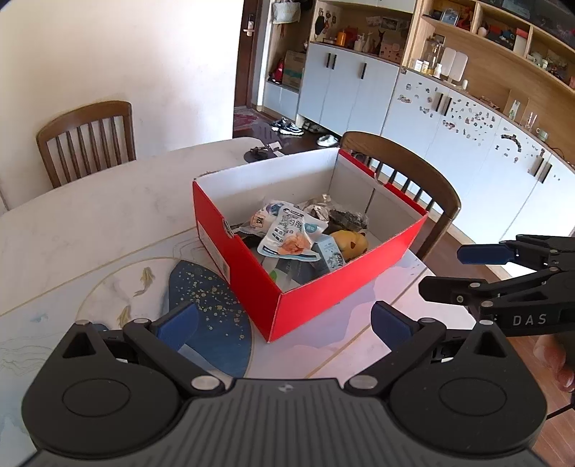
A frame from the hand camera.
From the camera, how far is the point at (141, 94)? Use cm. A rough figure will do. 93
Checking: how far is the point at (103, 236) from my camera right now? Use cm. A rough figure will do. 37
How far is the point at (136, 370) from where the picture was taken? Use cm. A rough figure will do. 6
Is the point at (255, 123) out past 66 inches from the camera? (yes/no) Yes
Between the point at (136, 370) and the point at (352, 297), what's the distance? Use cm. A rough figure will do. 33
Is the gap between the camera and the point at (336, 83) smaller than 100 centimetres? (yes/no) No
